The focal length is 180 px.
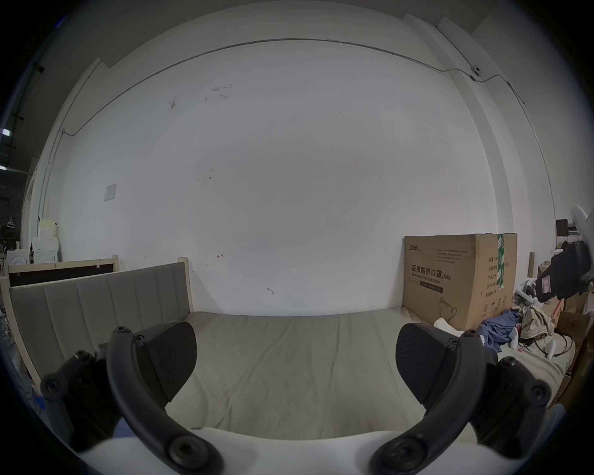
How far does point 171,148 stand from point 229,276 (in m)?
1.170

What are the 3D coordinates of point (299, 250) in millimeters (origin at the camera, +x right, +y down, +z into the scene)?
(15, 84, 1127)

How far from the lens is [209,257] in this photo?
3.707ft

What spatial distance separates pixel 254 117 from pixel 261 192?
618 millimetres

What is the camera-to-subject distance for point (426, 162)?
1.130 metres

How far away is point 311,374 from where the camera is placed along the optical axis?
521mm

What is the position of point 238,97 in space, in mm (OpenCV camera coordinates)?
(-485, -1165, 1154)

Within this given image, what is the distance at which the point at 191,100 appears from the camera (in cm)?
115.7

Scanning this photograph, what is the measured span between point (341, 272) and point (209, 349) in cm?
87.4

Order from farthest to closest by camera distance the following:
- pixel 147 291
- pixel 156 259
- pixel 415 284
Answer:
pixel 156 259
pixel 415 284
pixel 147 291

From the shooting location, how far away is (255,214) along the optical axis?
1.134 metres

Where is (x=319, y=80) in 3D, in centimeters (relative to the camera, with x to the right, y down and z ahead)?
(19.4, -134.8, 115.5)

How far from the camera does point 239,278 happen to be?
3.696ft

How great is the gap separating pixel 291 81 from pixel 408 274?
1780mm

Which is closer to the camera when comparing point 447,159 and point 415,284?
point 415,284

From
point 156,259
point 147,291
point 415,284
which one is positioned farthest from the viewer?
point 156,259

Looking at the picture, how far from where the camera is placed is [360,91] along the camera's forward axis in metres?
1.148

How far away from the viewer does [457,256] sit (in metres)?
0.621

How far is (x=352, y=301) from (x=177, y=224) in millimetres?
1347

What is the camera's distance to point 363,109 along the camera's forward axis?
45.02 inches

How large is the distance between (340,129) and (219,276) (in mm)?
1346

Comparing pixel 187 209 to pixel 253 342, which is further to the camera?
pixel 187 209

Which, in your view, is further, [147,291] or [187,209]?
[187,209]
